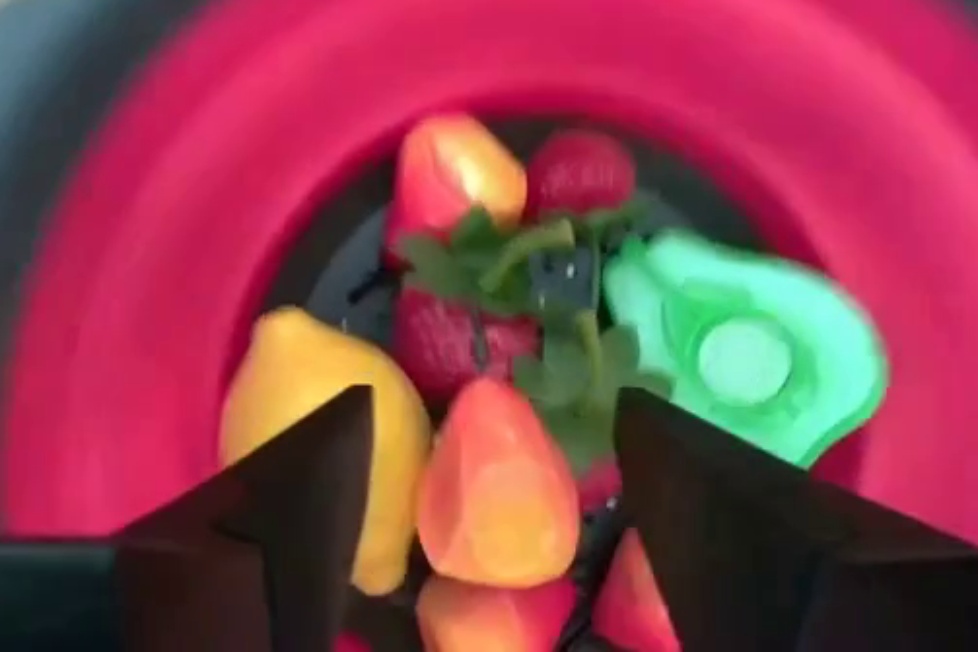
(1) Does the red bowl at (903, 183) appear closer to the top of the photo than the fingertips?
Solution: yes
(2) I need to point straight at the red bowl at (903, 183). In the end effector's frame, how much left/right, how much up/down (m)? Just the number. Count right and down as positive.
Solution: (0.079, -0.035)
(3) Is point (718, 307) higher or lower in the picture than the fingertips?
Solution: higher
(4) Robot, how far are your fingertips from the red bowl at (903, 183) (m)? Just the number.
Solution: 0.089
